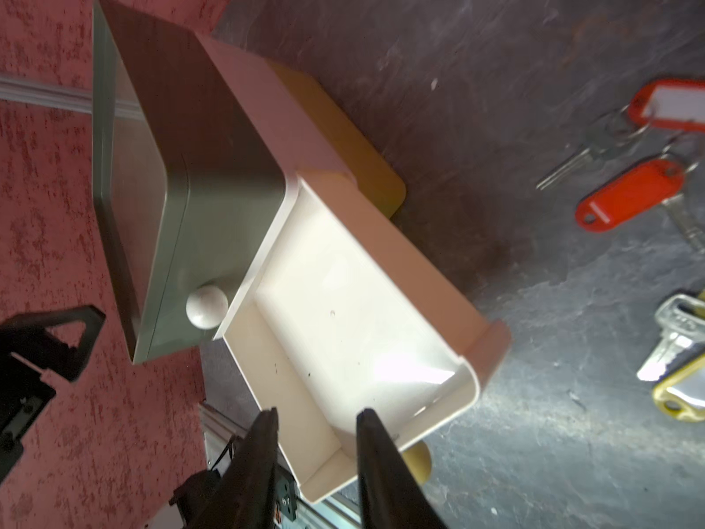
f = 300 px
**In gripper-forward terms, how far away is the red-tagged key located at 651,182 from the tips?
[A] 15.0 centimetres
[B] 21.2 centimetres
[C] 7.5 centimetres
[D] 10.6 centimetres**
[D]

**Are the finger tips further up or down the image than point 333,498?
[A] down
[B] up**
[B]

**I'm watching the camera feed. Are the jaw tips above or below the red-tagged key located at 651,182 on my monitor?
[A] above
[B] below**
[B]

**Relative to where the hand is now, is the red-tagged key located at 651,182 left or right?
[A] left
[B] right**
[B]

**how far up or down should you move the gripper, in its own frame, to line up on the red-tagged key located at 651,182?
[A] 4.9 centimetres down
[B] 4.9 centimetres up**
[B]

